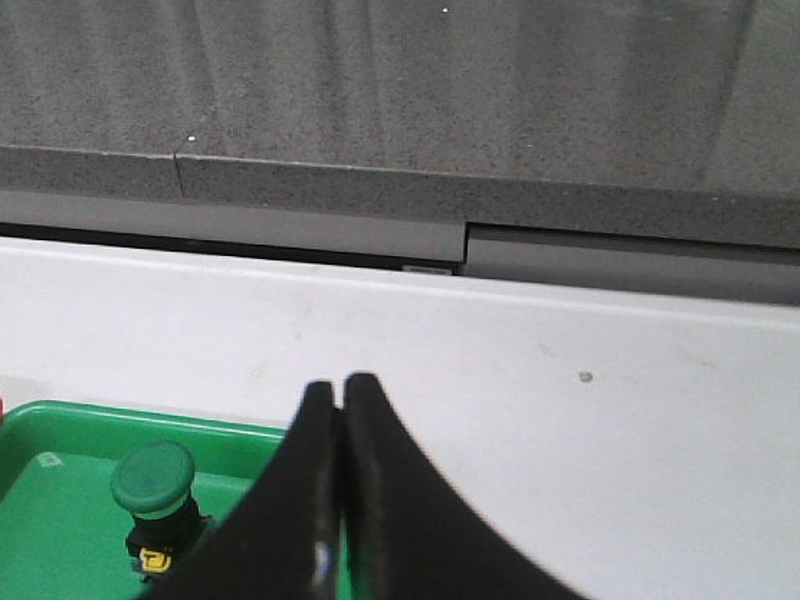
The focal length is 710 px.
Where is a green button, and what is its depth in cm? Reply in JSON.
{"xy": [153, 481], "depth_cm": 32.8}
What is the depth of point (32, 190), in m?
0.588
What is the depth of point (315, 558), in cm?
6.8
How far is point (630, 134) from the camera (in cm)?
53.7
